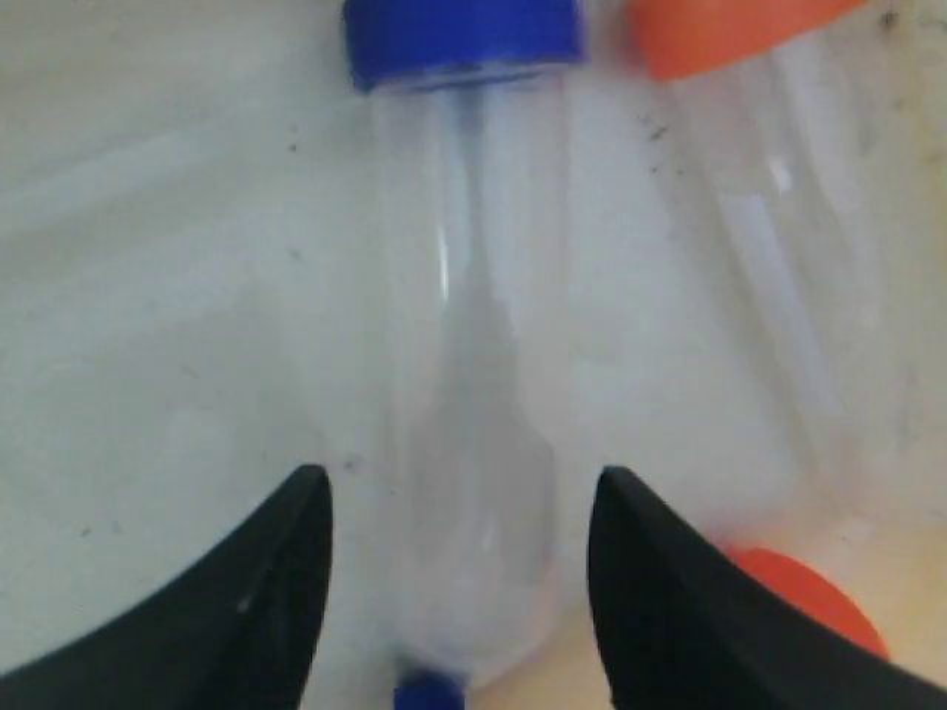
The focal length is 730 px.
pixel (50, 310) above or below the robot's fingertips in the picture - above
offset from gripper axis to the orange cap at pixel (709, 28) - 36 mm right and 75 mm up
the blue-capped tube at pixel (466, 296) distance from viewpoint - 127 mm
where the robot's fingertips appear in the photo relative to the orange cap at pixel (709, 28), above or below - below
